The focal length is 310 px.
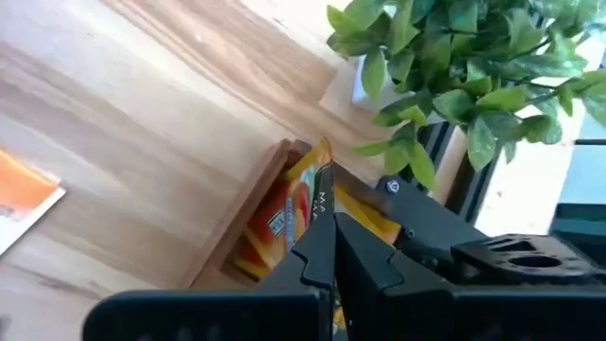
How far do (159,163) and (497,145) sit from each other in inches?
7.63

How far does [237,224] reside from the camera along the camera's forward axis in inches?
8.18

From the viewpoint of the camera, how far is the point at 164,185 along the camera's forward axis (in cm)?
19.8

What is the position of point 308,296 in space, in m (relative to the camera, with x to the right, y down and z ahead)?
(0.000, 0.014, 0.034)

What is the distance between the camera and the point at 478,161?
142 mm

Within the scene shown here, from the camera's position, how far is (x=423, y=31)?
0.495 ft

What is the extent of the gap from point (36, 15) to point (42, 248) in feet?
0.449

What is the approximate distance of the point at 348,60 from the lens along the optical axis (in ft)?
0.822

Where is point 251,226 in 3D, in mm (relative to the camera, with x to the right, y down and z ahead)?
(-38, 37, 207)

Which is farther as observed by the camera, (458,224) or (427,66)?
(458,224)

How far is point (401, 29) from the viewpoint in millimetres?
133

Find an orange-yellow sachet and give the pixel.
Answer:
[285, 213]

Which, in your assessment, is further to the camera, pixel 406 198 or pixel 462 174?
pixel 462 174

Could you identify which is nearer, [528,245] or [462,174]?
[528,245]

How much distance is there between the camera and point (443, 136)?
25.5cm

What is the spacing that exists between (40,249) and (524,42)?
0.883 ft

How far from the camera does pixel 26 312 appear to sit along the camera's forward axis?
169 millimetres

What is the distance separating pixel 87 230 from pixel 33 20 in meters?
0.128
